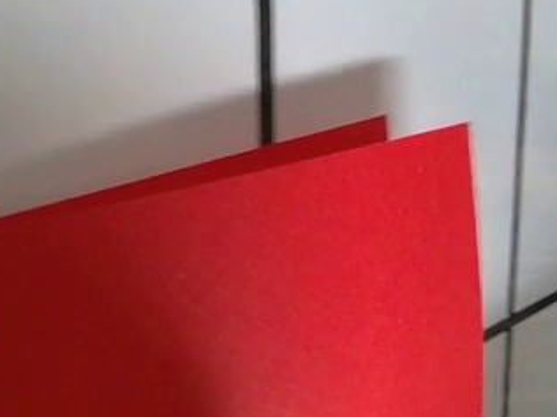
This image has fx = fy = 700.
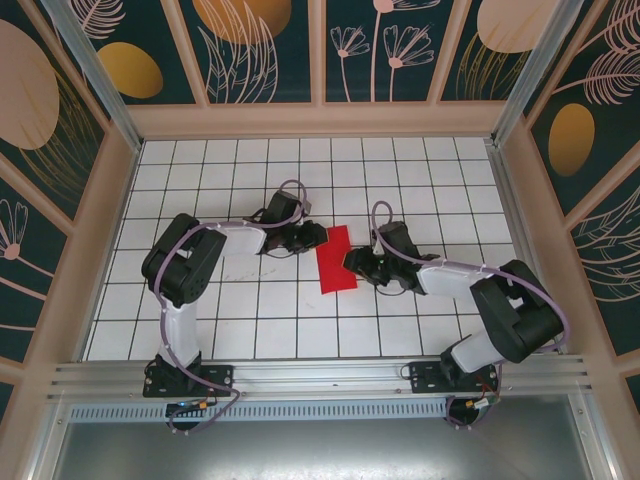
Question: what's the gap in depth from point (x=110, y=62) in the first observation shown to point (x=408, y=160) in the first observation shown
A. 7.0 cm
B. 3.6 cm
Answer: B

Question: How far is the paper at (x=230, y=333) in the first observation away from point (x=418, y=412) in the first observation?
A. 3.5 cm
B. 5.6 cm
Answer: B

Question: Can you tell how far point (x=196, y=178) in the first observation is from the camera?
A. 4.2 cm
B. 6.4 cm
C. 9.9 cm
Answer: C

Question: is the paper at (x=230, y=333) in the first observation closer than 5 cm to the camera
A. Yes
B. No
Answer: B

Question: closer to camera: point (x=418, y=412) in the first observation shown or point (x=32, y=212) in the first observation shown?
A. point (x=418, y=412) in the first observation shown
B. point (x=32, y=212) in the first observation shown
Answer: B

